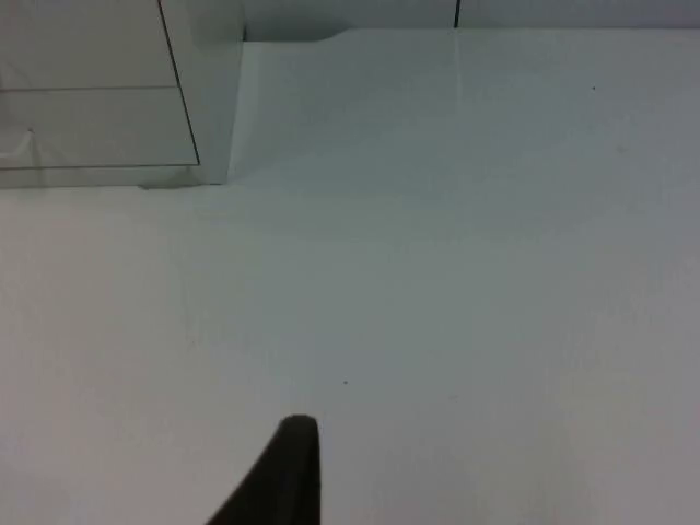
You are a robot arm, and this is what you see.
1. How far is the surface at [97, 90] from me, looking through this camera?
(a) 27.7 cm
(b) 15.8 cm
(c) 48.6 cm
(d) 9.0 cm
c
2. Do you think the surface at [243, 98] or the surface at [187, 20] is closer to the camera?
(a) the surface at [187, 20]
(b) the surface at [243, 98]
a
3. Camera-to-surface at [32, 149] range?
(a) 136.9 cm
(b) 85.0 cm
(c) 220.4 cm
(d) 52.8 cm
d
4. distance from camera to the surface at [44, 378]?
(a) 88.0 cm
(b) 44.7 cm
b
5. Pick the nearer of the surface at [330, 20] and the surface at [571, 240].
(a) the surface at [330, 20]
(b) the surface at [571, 240]
b
